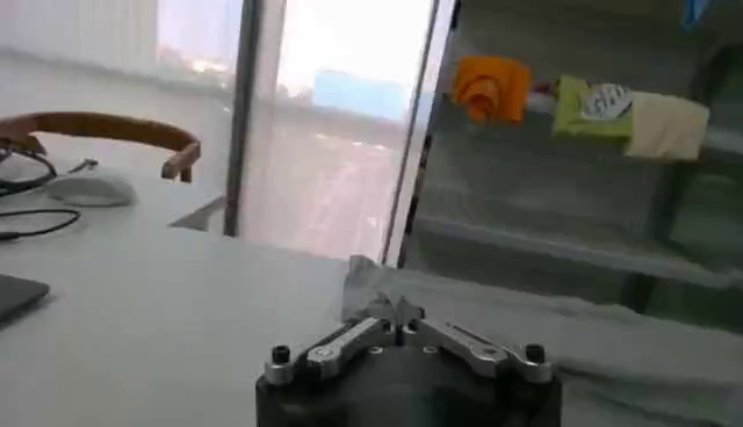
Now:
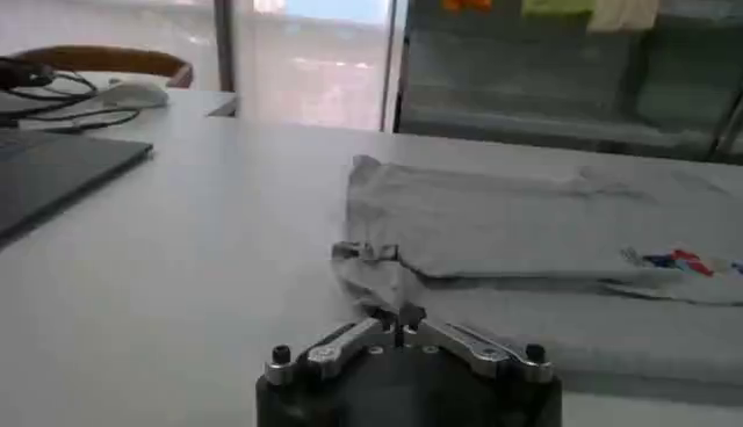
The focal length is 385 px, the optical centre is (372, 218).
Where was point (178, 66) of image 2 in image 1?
[186, 141]
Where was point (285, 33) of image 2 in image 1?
[302, 120]
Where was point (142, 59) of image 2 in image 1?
[152, 132]
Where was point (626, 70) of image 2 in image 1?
[658, 194]
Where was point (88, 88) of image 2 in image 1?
[46, 171]
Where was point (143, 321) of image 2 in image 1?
out of view
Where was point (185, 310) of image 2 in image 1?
out of view
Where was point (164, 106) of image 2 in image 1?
[124, 205]
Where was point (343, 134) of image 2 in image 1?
[335, 270]
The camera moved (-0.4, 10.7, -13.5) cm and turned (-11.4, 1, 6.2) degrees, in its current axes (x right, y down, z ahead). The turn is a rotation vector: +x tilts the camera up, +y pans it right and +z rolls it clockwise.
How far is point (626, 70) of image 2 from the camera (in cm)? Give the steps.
In image 1: (658, 194)
Lens distortion: small
With the camera's turn undone = (658, 194) rotated by (11.4, -1, -6.2) degrees = (651, 84)
Disparity in x = 651 - 626 = 25 px
Pixels from centre = 651 - 372 = 279 px
Depth = (focal length * move right - pixels from centre * move ahead) / disparity = (385 * (-0.4) - 279 * (-13.5)) / 25 = (-154 - (-3766.5)) / 25 = 3612.5 / 25 = 144.5 cm
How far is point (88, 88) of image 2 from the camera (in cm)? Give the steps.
In image 1: (46, 171)
Lens distortion: small
With the camera's turn undone = (46, 171) rotated by (11.4, -1, -6.2) degrees = (14, 128)
Disparity in x = 14 - 88 = -74 px
Pixels from centre = 14 - 372 = -358 px
Depth = (focal length * move right - pixels from centre * move ahead) / disparity = (385 * (-0.4) - (-358) * (-13.5)) / (-74) = (-154 - 4833) / (-74) = -4987 / (-74) = 67.4 cm
